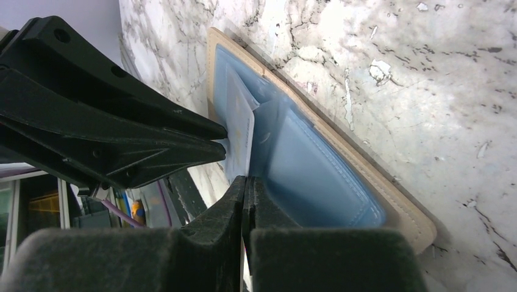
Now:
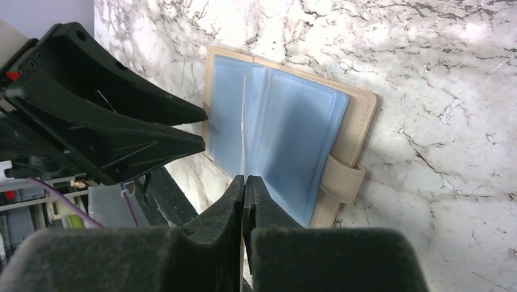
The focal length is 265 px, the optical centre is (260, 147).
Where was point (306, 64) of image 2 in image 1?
[319, 62]
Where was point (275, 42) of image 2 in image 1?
[279, 24]
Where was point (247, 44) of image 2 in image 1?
[247, 25]
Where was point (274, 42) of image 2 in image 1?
[277, 24]
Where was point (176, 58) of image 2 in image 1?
[181, 38]
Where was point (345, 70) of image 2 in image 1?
[378, 80]
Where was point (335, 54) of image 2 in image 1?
[362, 51]
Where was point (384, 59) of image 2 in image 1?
[451, 68]
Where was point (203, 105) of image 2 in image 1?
[207, 102]
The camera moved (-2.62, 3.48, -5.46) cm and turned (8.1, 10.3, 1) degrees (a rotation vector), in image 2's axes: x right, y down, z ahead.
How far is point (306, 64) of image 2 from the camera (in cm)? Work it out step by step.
In image 1: (319, 62)
Lens distortion: small
Corrected for the turn = (319, 62) rotated by (-8.1, -10.3, -1) degrees = (268, 103)
Disparity in y = 103 - 64 = 39 px
Pixels from centre = 103 - 147 = -44 px
Depth = (focal length × move down - pixels from centre × move ahead) / disparity = (265 × 3.48 - (-44) × (-5.46)) / 39 = (922.2 - 240.24) / 39 = 681.96 / 39 = 17.5 cm
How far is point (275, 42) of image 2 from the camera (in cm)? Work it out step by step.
In image 1: (279, 24)
Lens distortion: small
Corrected for the turn = (279, 24) rotated by (-8.1, -10.3, -1) degrees = (230, 67)
Disparity in x = 230 - 275 = -45 px
Pixels from centre = 230 - 260 = -30 px
Depth = (focal length × move right - pixels from centre × move ahead) / disparity = (265 × (-2.62) - (-30) × (-5.46)) / (-45) = (-694.3 - 163.8) / (-45) = -858.1 / (-45) = 19.1 cm
